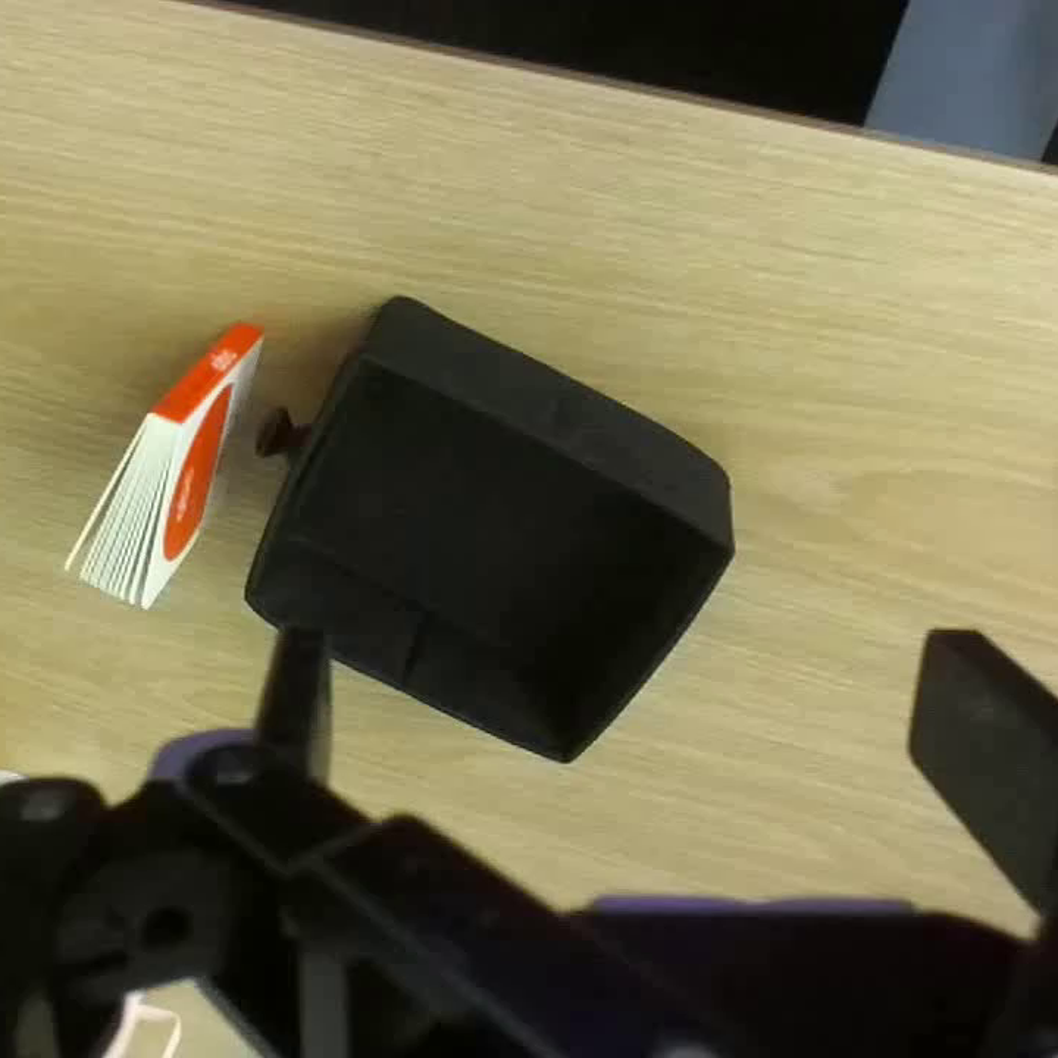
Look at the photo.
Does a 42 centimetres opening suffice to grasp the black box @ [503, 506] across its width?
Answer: yes
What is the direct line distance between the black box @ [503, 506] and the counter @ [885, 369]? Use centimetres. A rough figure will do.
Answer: ~17 centimetres
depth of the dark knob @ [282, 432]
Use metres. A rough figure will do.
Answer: ~0.45 metres
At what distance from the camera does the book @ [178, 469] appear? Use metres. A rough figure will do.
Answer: ~0.42 metres
